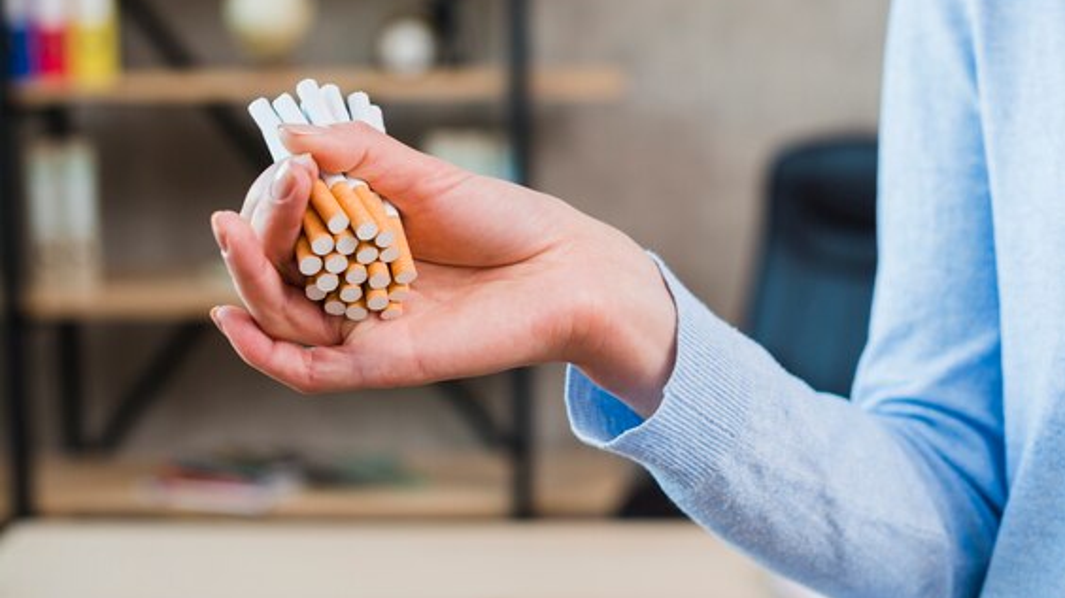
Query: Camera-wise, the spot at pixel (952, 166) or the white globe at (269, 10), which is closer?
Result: the spot at pixel (952, 166)
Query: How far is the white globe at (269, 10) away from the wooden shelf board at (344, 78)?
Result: 0.18 metres
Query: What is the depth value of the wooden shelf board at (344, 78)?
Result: 3.63 metres
